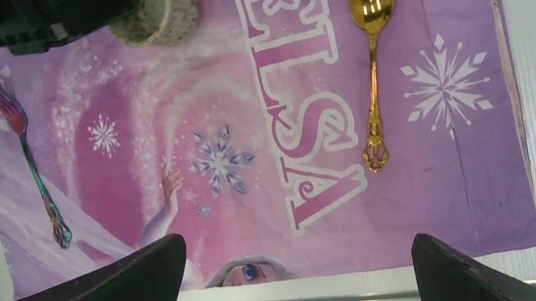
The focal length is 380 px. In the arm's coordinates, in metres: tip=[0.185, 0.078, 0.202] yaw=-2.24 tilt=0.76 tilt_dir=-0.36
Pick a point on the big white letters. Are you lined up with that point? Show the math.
Big white letters: at (309, 115)
Spot straight below the gripper: (361, 178)
Gap right in the image ≈ -0.046 m
Gap up in the image ≈ 0.052 m
Image right, in the arm's axes = (cos(yaw), sin(yaw)) = (cos(-2.24), sin(-2.24)) = (-0.620, -0.784)
Image up, in the arm's axes = (-sin(yaw), cos(yaw)) = (0.784, -0.620)
Move = gap right × image right + gap up × image up = -0.046 × (-0.620, -0.784) + 0.052 × (0.784, -0.620) = (0.069, 0.004) m
New position = tip + move = (0.185, 0.078) + (0.069, 0.004) = (0.254, 0.082) m
Distance to move = √(0.069² + 0.004²) = 0.069 m
Lined up (within 0.02 m)? 0.069 ≥ 0.02, so no
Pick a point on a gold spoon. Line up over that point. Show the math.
Gold spoon: at (372, 66)
Spot straight below the gripper: (361, 178)
Gap right in the image ≈ 0.006 m
Gap up in the image ≈ 0.090 m
Image right, in the arm's axes = (cos(yaw), sin(yaw)) = (cos(-2.24), sin(-2.24)) = (-0.620, -0.784)
Image up, in the arm's axes = (-sin(yaw), cos(yaw)) = (0.784, -0.620)
Move = gap right × image right + gap up × image up = 0.006 × (-0.620, -0.784) + 0.090 × (0.784, -0.620) = (0.067, -0.061) m
New position = tip + move = (0.185, 0.078) + (0.067, -0.061) = (0.252, 0.017) m
Distance to move = √(0.067² + (-0.061)²) = 0.091 m
Lined up before moving (within 0.02 m)? 0.091 ≥ 0.02, so no
